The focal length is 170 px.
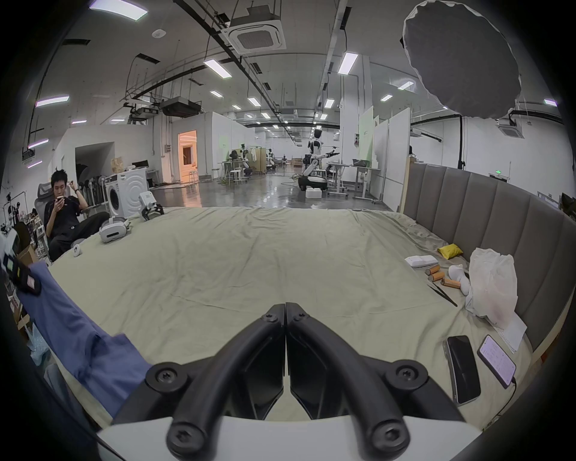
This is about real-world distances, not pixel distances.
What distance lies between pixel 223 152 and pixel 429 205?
283.09 inches

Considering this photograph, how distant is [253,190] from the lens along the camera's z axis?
14.065 feet

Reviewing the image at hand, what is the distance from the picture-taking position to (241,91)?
17.261ft

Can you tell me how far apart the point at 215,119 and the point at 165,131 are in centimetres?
232.1

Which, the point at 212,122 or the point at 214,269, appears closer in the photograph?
the point at 214,269

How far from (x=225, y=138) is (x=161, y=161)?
9.470 feet

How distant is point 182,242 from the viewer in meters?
0.589

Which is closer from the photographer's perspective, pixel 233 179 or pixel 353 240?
pixel 353 240

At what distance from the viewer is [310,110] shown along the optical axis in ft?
20.019

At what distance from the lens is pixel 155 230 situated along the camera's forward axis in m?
0.698

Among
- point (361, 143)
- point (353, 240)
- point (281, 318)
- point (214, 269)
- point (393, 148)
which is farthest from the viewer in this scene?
point (361, 143)

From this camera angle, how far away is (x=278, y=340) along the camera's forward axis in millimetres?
79

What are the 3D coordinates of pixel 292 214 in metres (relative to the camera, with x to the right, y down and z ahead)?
(0.022, -0.091, 0.924)

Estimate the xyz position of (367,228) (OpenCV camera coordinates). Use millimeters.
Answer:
(374, -10, 745)

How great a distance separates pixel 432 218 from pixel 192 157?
784.7 centimetres

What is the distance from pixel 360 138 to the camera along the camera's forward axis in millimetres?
3703

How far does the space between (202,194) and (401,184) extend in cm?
441.9

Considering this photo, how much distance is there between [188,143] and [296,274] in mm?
7868

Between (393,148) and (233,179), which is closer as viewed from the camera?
(393,148)

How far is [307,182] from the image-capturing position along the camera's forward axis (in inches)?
152.31

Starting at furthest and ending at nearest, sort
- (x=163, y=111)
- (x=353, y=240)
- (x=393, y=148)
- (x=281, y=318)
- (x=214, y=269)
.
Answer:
(x=163, y=111)
(x=393, y=148)
(x=353, y=240)
(x=214, y=269)
(x=281, y=318)

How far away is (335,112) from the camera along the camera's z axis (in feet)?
19.042

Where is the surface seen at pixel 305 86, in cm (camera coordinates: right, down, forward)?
(70.5, -584.0, 525.3)
